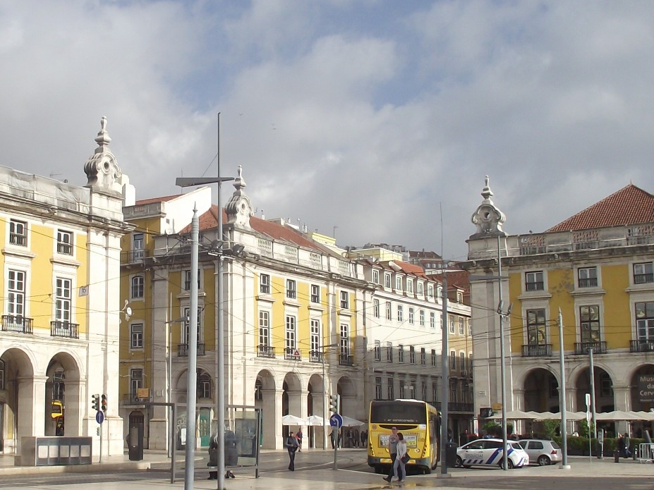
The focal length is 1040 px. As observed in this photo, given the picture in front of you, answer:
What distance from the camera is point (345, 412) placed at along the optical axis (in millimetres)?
78159

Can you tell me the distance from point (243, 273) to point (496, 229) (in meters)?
17.1

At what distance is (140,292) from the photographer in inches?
2747

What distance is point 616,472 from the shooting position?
137 ft

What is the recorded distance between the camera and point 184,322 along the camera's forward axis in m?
64.7

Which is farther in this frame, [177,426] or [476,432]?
[476,432]

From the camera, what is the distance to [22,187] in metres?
49.3

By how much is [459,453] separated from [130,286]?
30350mm

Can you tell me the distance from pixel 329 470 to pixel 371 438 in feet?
12.4

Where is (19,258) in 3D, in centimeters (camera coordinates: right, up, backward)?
(-1475, -63, -4856)

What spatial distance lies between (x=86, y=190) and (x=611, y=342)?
3392 cm

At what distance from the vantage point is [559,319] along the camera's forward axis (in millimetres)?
67746

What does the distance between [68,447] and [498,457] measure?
1878 centimetres

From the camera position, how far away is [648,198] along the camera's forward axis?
72.3m

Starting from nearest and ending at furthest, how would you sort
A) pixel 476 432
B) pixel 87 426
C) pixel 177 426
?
pixel 177 426 < pixel 87 426 < pixel 476 432

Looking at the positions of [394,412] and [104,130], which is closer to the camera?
[394,412]

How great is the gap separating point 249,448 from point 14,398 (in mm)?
20436

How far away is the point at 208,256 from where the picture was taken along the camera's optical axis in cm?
6620

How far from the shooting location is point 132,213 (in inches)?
2828

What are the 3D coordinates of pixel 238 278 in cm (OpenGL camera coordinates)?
(-578, -220, -6696)

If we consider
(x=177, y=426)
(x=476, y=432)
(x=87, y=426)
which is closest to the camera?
(x=177, y=426)

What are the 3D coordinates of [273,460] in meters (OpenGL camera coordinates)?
(-2.89, -11.57, -55.41)

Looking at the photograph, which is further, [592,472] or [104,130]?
[104,130]
